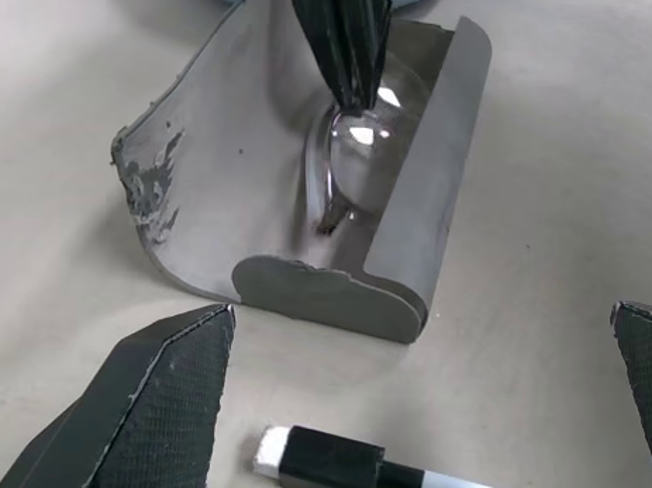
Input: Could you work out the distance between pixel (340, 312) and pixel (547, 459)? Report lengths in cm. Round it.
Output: Around 7 cm.
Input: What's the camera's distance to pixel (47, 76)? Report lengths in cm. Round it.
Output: 25 cm or so.
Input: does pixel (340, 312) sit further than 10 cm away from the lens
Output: Yes.
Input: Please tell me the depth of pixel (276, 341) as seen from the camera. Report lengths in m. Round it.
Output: Looks like 0.16 m.
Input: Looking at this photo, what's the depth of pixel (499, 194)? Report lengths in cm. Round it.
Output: It's 20 cm away.
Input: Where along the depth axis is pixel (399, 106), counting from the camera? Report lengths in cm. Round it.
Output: Its depth is about 23 cm.
